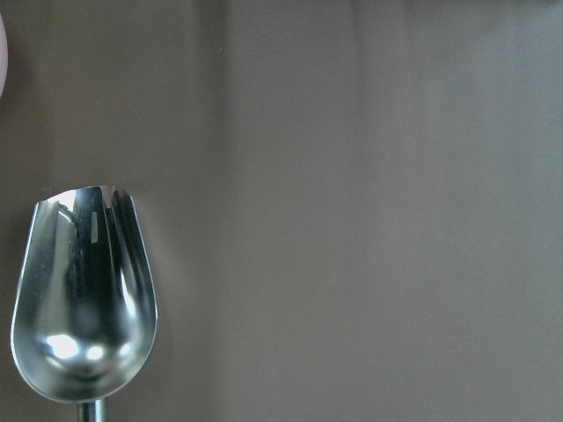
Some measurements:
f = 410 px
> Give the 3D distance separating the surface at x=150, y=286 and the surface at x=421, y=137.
~22.9 cm
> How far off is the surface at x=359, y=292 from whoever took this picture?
~31.2 cm
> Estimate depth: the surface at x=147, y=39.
~31.2 cm
